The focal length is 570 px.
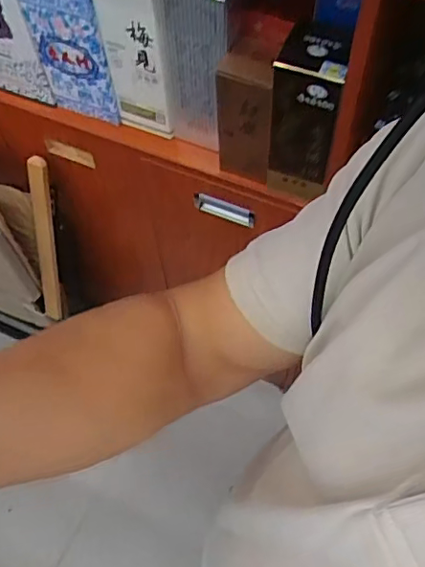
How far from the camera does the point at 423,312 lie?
23.7 cm

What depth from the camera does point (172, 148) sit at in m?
0.958

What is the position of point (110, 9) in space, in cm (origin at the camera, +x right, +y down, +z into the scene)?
(-14.0, -37.8, 78.6)

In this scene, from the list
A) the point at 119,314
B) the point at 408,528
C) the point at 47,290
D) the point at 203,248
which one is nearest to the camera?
the point at 408,528

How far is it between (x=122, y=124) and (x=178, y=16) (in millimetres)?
297

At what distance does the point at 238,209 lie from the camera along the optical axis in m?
0.953

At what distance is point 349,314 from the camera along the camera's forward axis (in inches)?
10.58

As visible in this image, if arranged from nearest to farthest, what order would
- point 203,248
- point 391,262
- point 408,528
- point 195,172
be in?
1. point 408,528
2. point 391,262
3. point 195,172
4. point 203,248

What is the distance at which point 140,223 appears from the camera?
119.6cm

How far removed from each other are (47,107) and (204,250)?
1.279ft

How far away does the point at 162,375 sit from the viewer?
34.7 centimetres

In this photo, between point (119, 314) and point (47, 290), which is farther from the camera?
point (47, 290)

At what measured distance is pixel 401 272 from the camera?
24.9cm

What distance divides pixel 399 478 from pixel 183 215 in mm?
883

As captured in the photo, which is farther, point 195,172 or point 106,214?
point 106,214

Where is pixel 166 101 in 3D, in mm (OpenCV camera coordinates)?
(-72, -283, 886)

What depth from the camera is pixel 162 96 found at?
34.72 inches

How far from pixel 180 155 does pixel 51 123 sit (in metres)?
0.283

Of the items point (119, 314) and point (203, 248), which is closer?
point (119, 314)

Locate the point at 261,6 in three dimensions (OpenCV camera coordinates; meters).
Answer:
(0.065, -0.364, 0.744)

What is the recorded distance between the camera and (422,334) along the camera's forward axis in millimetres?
236

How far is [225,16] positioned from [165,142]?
27.3 cm

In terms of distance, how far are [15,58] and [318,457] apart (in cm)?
91.0
